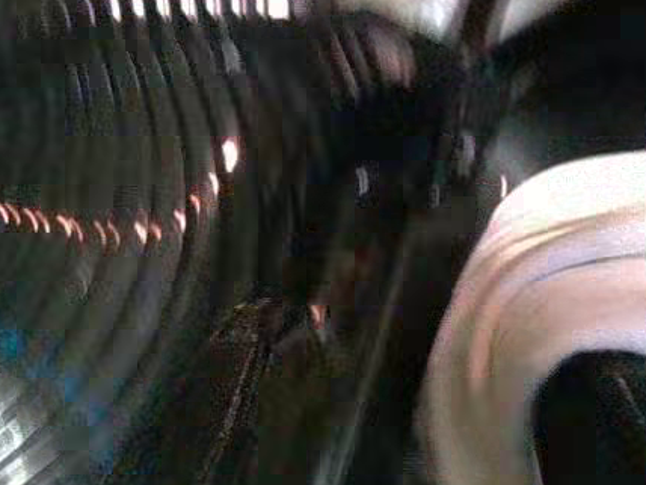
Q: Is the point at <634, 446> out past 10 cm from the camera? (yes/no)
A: no
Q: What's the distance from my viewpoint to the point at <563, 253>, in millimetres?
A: 82 mm
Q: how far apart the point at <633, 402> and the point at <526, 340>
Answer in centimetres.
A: 1.6 cm
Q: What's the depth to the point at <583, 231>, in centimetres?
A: 8.4 cm
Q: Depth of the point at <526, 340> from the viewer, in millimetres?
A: 80 mm
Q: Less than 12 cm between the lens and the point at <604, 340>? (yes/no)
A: yes
